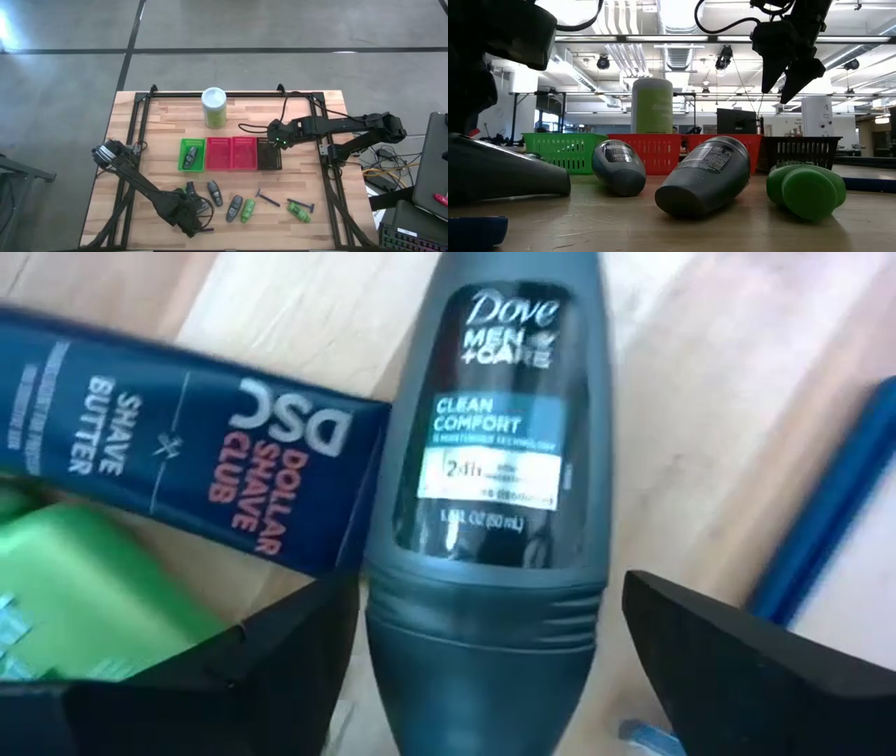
* **Euclidean distance point 503,500 to the dark-blue shave-butter tube at pixel 183,434:** 64 mm
* **Euclidean distance the blue razor at pixel 827,517 to the grey Dove roll-on at pixel 498,462:** 93 mm
* **Euclidean distance point 628,545 to point 6,395:** 135 mm
